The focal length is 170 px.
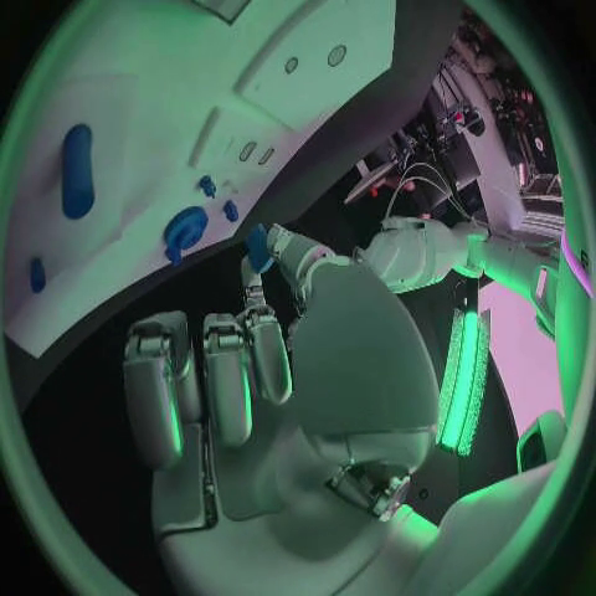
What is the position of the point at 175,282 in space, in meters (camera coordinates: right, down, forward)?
(-0.249, -0.026, 0.307)

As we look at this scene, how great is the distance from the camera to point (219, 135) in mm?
109

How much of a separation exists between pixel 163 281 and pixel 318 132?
34.5cm

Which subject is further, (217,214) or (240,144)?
(217,214)

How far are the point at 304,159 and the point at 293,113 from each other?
137 millimetres

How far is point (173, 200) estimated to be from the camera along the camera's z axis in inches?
5.35

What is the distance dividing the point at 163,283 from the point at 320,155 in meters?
0.377

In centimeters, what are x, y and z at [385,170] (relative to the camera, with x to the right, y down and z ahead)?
(79.4, -87.2, 115.2)

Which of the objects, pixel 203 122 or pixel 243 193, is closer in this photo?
pixel 203 122

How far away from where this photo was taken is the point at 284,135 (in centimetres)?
16.6

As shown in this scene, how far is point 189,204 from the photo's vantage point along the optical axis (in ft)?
0.530

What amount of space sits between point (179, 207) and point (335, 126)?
0.822 feet

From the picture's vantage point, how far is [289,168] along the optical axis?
0.261 meters

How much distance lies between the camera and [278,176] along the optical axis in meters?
0.264

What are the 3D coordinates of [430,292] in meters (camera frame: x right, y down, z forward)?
(2.118, -0.067, 2.077)

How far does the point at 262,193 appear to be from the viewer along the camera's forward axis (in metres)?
0.279

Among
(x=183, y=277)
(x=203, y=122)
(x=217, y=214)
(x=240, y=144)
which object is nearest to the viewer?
(x=203, y=122)

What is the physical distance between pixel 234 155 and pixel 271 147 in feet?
0.168

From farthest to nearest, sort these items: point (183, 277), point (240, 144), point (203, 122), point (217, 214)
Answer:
point (183, 277) > point (217, 214) > point (240, 144) > point (203, 122)

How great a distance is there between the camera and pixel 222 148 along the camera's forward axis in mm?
123

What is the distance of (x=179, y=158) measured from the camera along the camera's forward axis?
102 millimetres

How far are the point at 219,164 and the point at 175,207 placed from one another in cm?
6.2

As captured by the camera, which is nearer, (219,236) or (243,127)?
(243,127)
